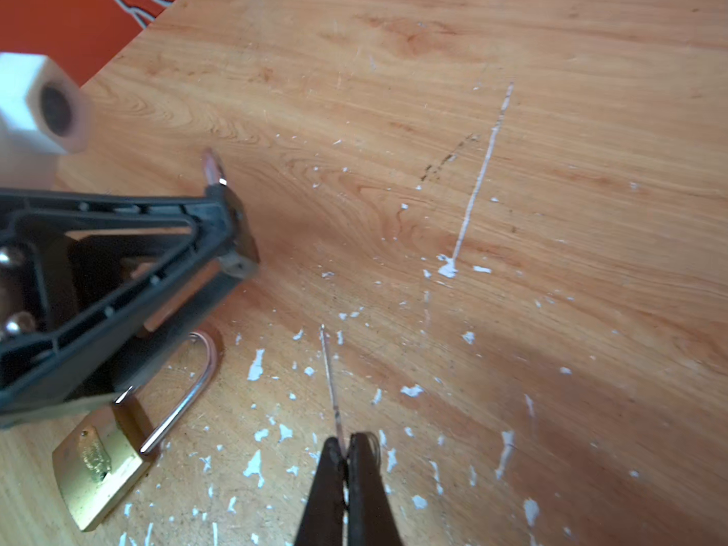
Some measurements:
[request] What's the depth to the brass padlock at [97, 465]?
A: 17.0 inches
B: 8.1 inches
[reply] B: 8.1 inches
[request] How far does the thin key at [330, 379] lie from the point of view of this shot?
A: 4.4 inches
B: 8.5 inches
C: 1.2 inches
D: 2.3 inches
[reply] B: 8.5 inches
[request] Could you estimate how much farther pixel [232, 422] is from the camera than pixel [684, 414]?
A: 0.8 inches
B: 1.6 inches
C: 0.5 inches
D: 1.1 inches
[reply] B: 1.6 inches
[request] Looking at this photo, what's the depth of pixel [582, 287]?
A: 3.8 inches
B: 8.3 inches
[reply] B: 8.3 inches
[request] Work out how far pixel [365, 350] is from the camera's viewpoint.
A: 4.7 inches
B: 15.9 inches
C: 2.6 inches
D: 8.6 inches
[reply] D: 8.6 inches
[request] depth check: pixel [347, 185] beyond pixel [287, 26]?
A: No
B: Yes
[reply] A: No
